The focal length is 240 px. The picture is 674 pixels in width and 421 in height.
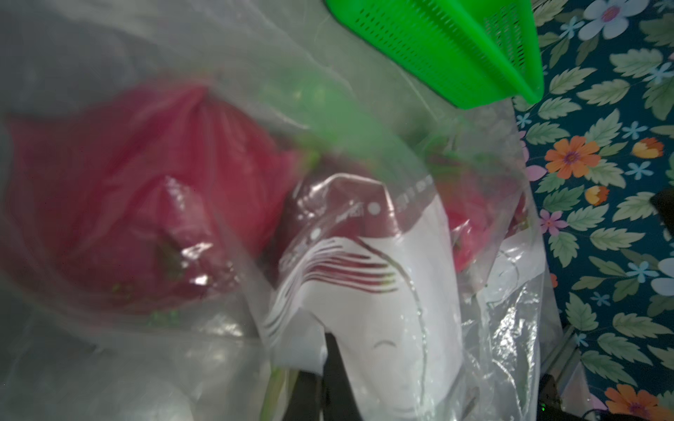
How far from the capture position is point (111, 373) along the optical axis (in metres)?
0.125

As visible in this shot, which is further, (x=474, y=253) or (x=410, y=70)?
(x=410, y=70)

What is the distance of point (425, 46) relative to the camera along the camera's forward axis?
0.277m

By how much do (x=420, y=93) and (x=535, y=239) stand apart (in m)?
0.228

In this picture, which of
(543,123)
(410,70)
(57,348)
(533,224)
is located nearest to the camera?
(57,348)

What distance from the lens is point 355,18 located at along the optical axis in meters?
0.251

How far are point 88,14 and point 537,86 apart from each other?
1.663ft

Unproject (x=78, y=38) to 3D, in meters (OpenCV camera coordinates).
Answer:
(-0.145, -0.096, 0.137)

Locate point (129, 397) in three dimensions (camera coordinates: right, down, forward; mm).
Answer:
(-107, 95, 127)

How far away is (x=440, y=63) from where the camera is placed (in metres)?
0.301

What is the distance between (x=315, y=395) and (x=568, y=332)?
77.4cm

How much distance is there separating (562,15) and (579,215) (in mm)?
432

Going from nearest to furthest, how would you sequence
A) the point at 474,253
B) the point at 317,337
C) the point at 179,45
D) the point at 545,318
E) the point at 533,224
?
the point at 317,337 → the point at 179,45 → the point at 474,253 → the point at 533,224 → the point at 545,318

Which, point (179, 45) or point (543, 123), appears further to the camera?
point (543, 123)

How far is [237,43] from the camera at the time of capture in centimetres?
19.1

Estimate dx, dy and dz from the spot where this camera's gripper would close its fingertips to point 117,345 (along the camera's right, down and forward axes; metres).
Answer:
(-0.114, 0.018, 0.032)

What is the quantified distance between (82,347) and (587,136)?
0.843 meters

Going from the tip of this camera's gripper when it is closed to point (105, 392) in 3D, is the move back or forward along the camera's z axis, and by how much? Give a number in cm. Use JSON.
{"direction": "forward", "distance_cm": 2.8}

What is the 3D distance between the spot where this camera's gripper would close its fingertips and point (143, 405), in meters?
0.119

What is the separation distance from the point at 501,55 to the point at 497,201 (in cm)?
16.8

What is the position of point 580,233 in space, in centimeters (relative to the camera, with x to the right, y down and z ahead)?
(58.6, 4.6, 54.0)

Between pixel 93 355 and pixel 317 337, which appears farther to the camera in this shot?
pixel 93 355

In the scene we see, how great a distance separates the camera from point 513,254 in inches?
10.12

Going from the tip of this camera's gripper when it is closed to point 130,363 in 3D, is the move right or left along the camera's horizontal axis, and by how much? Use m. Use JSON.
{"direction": "left", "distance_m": 0.109}

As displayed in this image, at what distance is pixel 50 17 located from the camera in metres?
0.132

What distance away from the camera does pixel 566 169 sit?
1.811 ft

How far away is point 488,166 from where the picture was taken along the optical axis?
9.40 inches
